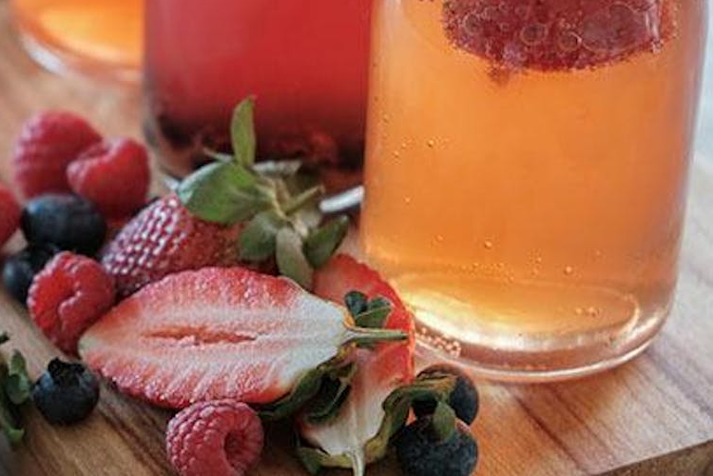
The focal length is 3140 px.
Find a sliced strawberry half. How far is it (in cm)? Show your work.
Position in the image: (218, 338)
Edges: (79, 349), (395, 333)
Size in the image = sqrt((395 - 79)^2 + (349 - 333)^2) = 316 px
Real size: about 4.5 cm
Distance from the camera = focal length * real size / size in the image = 3140 * 4.5 / 316 = 44.7 cm
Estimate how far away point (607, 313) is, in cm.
45.8
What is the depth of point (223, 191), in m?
0.465
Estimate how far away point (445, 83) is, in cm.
44.5
